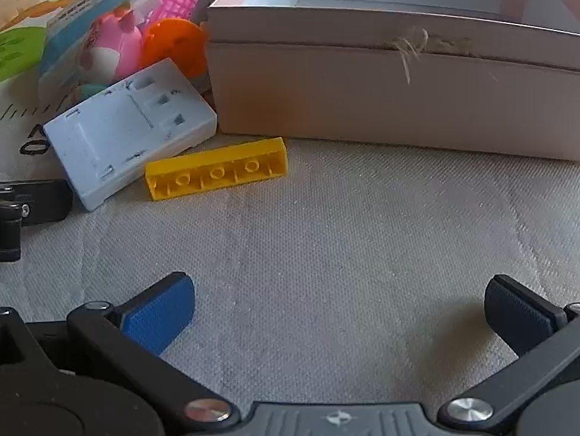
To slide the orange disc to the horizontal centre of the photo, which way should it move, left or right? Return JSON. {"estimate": "right"}
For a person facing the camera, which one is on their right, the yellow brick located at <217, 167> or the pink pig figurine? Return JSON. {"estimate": "the pink pig figurine"}
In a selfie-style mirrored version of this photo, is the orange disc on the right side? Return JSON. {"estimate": "yes"}
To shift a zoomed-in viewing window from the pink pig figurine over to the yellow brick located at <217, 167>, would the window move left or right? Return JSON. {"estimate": "right"}
